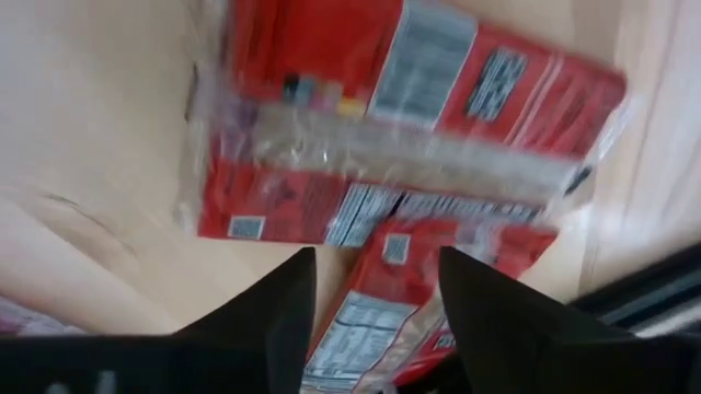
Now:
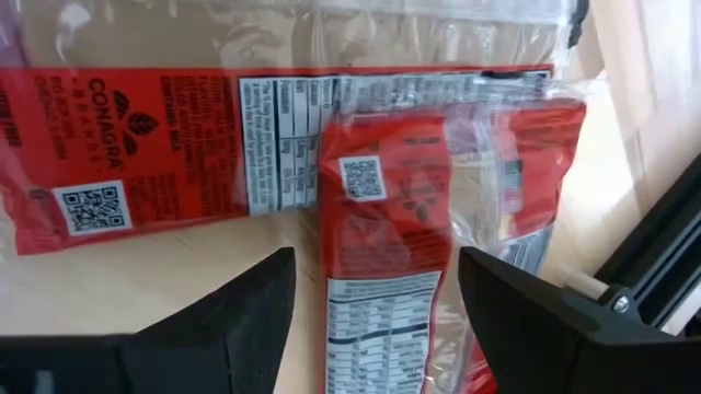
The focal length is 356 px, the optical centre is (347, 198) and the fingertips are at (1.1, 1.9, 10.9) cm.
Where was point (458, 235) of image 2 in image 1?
[437, 292]
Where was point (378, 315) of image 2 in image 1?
[370, 316]
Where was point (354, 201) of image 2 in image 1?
[386, 259]
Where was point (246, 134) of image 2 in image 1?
[341, 209]
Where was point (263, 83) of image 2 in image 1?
[362, 187]
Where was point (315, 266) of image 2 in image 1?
[345, 279]
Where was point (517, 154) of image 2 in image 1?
[497, 253]
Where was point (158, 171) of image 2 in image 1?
[285, 217]
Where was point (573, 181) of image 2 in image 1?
[529, 274]
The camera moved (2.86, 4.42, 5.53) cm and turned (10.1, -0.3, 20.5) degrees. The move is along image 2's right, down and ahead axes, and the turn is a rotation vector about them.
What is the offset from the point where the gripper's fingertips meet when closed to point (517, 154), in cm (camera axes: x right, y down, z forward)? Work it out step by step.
In image 1: (497, 253)
Lens distortion: small
Corrected for the turn = (497, 253) rotated by (-10.1, 0.3, -20.5) degrees = (525, 259)
Parallax in y = 259 - 154 = 105 px
Pixels from centre = 259 - 198 = 61 px
Depth = (focal length * move down - pixels from centre * move ahead) / parallax = (356 * 4.42 - 61 * 5.53) / 105 = (1573.52 - 337.33) / 105 = 1236.19 / 105 = 11.8 cm
Right of the camera = (x - centre x) * depth / focal length = (517 - 347) * 11.8 / 356 = 5.6 cm
Down from the camera = (y - centre y) * depth / focal length = (154 - 198) * 11.8 / 356 = -1.5 cm
Offset = (right, down, depth) - fingertips = (5.6, -1.5, 11.8) - (1.1, 1.9, 10.9) = (4.5, -3.4, 0.9) cm
Is that point where the fingertips would close? no
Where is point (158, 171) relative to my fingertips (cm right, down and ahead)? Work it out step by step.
In image 1: (285, 217)
Lens distortion: small
Corrected for the turn = (285, 217) rotated by (-10.1, 0.3, -20.5) degrees = (307, 301)
Parallax in x = 307 - 158 = 149 px
Pixels from centre = 307 - 347 = -40 px
Depth = (focal length * move right - pixels from centre * move ahead) / parallax = (356 * 2.86 - (-40) * 5.53) / 149 = (1018.16 - (-221.2)) / 149 = 1239.36 / 149 = 8.3 cm
Right of the camera = (x - centre x) * depth / focal length = (158 - 347) * 8.3 / 356 = -4.4 cm
Down from the camera = (y - centre y) * depth / focal length = (171 - 198) * 8.3 / 356 = -0.6 cm
Offset = (right, down, depth) - fingertips = (-4.4, -0.6, 8.3) - (1.1, 1.9, 10.9) = (-5.5, -2.5, -2.6) cm
Is that point where the fingertips would close? no
